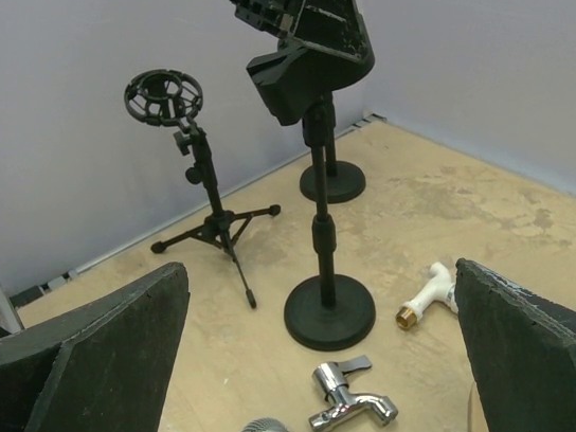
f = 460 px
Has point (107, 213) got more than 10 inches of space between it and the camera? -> yes
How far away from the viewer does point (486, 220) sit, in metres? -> 0.656 metres
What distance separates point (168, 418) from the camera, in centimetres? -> 47.6 centimetres
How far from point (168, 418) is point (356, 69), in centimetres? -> 38.5 centimetres
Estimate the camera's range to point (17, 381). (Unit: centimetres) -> 7.4 centimetres
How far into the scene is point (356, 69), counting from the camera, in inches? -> 14.1 inches
